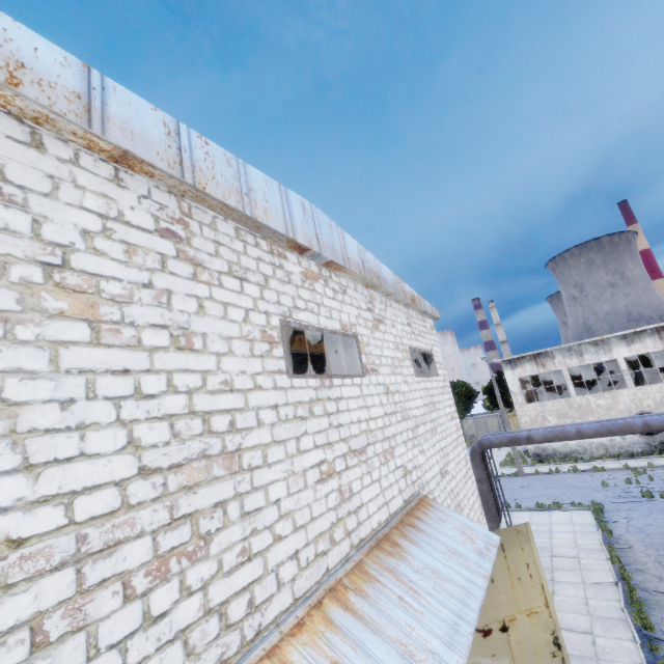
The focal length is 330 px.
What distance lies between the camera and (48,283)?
3025 millimetres

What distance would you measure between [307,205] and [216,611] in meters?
6.76

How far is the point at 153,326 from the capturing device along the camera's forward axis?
375 centimetres

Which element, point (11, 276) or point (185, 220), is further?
point (185, 220)

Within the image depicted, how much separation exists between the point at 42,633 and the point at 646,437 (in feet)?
121

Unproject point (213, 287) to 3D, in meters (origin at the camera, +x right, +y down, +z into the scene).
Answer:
(-1.67, -0.62, 4.66)

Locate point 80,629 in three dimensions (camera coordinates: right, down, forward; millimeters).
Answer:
(-1939, 2291, 2559)

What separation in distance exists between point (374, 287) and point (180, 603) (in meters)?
7.96

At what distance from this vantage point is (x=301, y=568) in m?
4.56

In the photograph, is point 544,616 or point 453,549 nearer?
point 453,549

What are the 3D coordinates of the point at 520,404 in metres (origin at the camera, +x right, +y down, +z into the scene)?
(18.14, 6.95, 31.98)

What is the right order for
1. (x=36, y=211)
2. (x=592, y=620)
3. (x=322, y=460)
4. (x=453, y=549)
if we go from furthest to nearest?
(x=592, y=620)
(x=453, y=549)
(x=322, y=460)
(x=36, y=211)

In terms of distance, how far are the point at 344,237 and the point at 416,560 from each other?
702 centimetres

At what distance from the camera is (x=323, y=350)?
50.2ft

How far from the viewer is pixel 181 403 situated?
149 inches

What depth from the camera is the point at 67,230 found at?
3291 millimetres

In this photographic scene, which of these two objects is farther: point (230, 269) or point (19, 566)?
point (230, 269)

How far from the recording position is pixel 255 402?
15.5 feet

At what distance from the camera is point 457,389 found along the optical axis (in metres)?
57.9

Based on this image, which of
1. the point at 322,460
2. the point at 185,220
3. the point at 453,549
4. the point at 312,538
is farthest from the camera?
the point at 453,549

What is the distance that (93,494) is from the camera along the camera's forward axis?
2867 millimetres

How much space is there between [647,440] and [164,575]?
121ft

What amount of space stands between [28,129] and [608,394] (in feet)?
123
